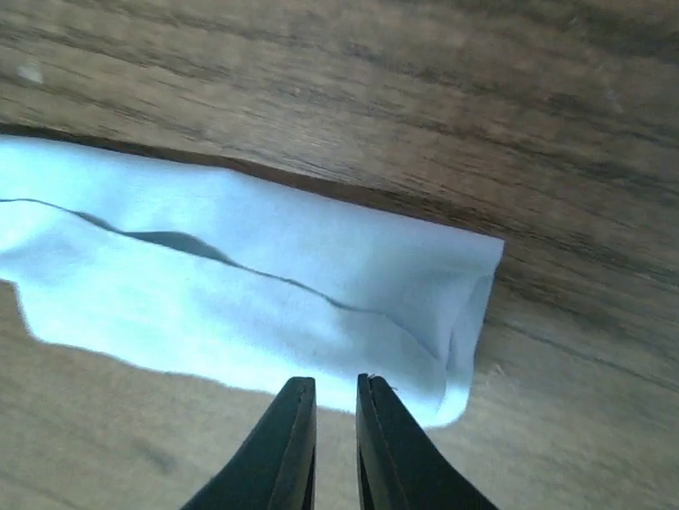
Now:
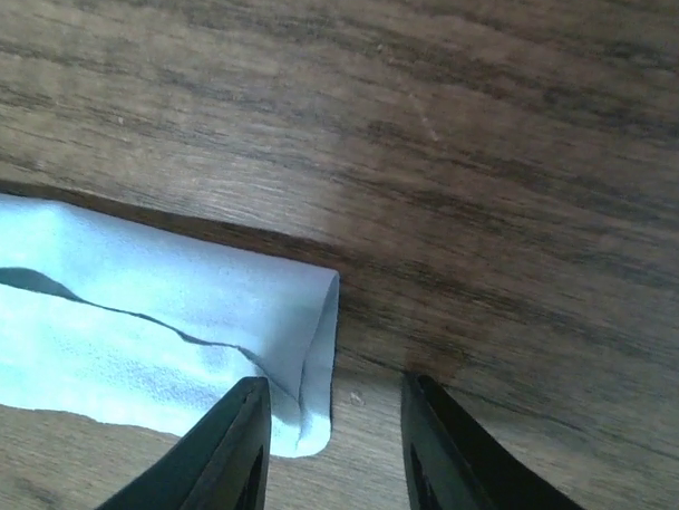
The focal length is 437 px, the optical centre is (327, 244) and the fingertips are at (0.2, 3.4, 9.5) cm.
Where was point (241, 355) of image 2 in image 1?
[390, 321]
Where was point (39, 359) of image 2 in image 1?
[184, 322]
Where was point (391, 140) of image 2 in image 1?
[572, 112]
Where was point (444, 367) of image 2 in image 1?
[594, 340]
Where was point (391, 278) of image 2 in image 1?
[552, 249]
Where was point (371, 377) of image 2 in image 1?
[516, 348]
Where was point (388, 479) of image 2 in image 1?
[518, 452]
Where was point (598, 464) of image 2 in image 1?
out of view
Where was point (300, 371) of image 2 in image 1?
[449, 338]
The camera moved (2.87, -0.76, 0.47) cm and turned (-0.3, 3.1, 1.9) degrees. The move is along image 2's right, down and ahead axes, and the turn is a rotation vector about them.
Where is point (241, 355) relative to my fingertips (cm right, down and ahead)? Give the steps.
In image 1: (390, 321)
Lens distortion: small
Corrected for the turn = (390, 321) rotated by (0.3, -3.1, -1.9) degrees = (368, 316)
Shift in x = 368 - 241 = 127 px
Pixels from centre = 368 - 327 = 41 px
Depth = (focal length * move right - pixels from centre * move ahead) / shift = (437 * 2.87 - 41 * 0.47) / 127 = (1254.19 - 19.27) / 127 = 1234.92 / 127 = 9.7 cm
Right of the camera = (x - centre x) * depth / focal length = (241 - 327) * 9.7 / 437 = -1.9 cm
Down from the camera = (y - centre y) * depth / focal length = (355 - 244) * 9.7 / 437 = 2.5 cm
From the fingertips = (right, down, depth) - fingertips = (-1.9, 2.5, 9.7) - (0.2, 3.4, 9.5) = (-2.1, -0.9, 0.2) cm
Would the fingertips close on that exact spot? maybe
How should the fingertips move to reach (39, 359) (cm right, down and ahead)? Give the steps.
In image 1: (184, 322)
Lens distortion: small
Corrected for the turn = (184, 322) rotated by (0.3, -3.1, -1.9) degrees = (160, 326)
Shift in x = 160 - 39 = 121 px
Pixels from centre = 160 - 327 = -167 px
Depth = (focal length * move right - pixels from centre * move ahead) / shift = (437 * 2.87 - (-167) * 0.47) / 121 = (1254.19 - (-78.49)) / 121 = 1332.68 / 121 = 11.0 cm
Right of the camera ~ -7.4 cm
Down from the camera ~ 2.9 cm
From the fingertips = (right, down, depth) - fingertips = (-7.4, 2.9, 11.0) - (0.2, 3.4, 9.5) = (-7.6, -0.5, 1.5) cm
Would the fingertips close on that exact spot? no
